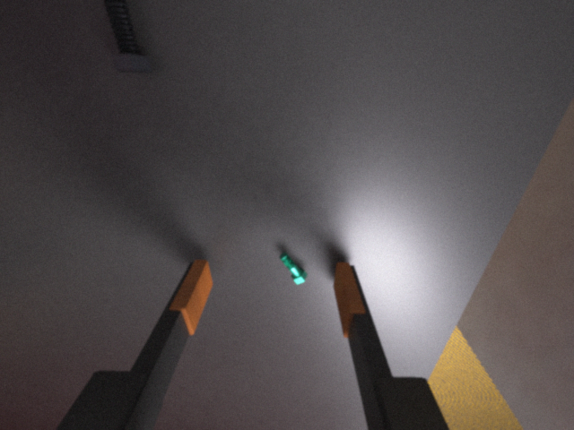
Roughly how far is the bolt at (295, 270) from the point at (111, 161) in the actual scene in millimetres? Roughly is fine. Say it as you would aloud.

one hundred twenty-two millimetres

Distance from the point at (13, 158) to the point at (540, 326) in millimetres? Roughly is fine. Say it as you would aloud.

seven hundred forty-one millimetres

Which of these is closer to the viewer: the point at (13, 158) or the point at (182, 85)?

the point at (182, 85)

